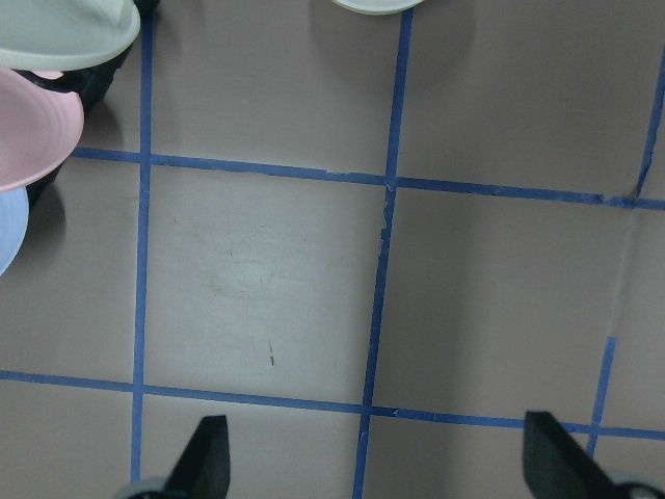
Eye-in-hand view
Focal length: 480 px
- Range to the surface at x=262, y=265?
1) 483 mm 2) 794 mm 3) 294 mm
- 1
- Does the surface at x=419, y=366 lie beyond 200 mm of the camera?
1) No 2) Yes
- 2
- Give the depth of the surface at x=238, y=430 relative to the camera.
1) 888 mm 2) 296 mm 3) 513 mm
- 3
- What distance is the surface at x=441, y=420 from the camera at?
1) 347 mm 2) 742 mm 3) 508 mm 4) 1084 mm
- 3
